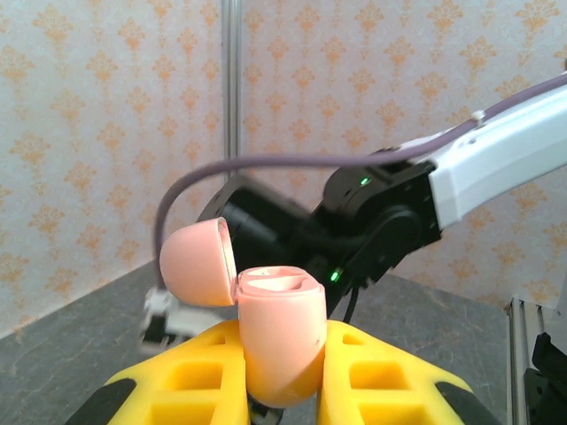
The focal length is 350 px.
Range to the pink charging case at 279,336?
A: 3 inches
B: 2 inches
A: 3 inches
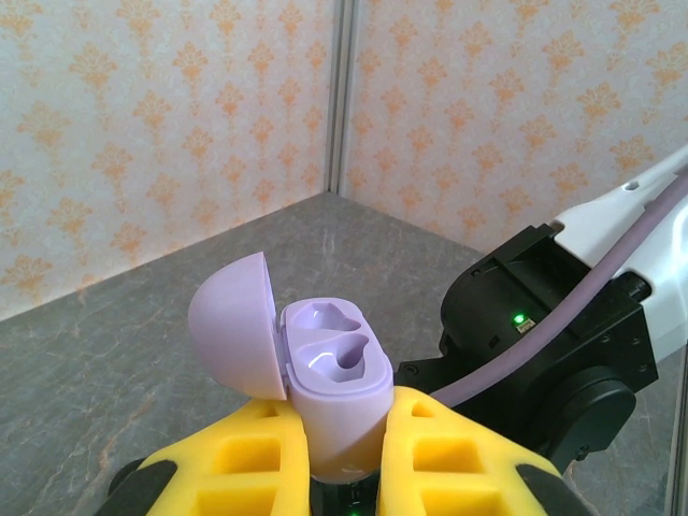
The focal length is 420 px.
Range to the lavender charging case at 335,376? [inches]
3 inches
